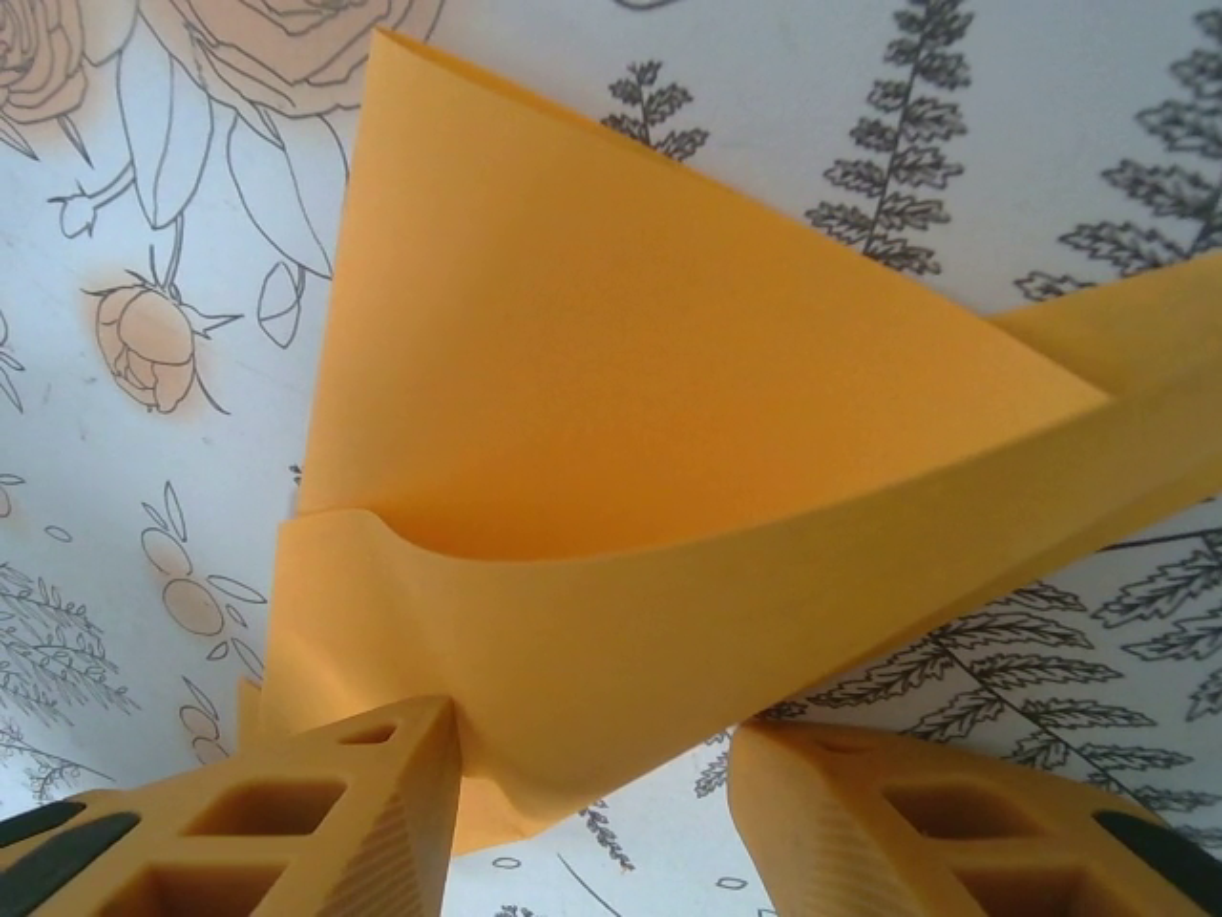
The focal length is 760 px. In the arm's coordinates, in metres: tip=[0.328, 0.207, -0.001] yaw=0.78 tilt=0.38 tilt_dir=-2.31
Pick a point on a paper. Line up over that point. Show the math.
Paper: pixel (634, 421)
Spot straight below the gripper: (617, 731)
Gap right in the image ≈ 0.003 m
Gap up in the image ≈ 0.045 m
Image right, in the arm's axes = (cos(yaw), sin(yaw)) = (cos(0.78), sin(0.78)) = (0.711, 0.703)
Image up, in the arm's axes = (-sin(yaw), cos(yaw)) = (-0.703, 0.711)
Move = gap right * image right + gap up * image up = 0.003 * (0.711, 0.703) + 0.045 * (-0.703, 0.711) = (-0.030, 0.034) m
New position = tip + move = (0.328, 0.207) + (-0.030, 0.034) = (0.298, 0.241) m
Distance to move = sqrt((-0.030)^2 + 0.034^2) = 0.045 m
Lined up already (within 0.02 m)? 0.045 >= 0.02, so no
